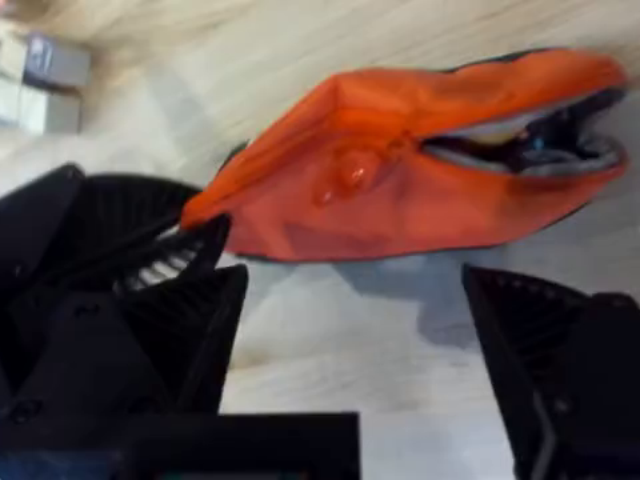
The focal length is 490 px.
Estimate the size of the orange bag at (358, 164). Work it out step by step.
True size ≈ 17.4 cm
Opposite edges: (213, 180), (603, 138)
Apparent size = √((603 - 213)² + (180 - 138)²) = 392 px
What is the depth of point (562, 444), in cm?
9.8
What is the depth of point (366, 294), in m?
0.305
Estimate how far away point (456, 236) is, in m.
0.227
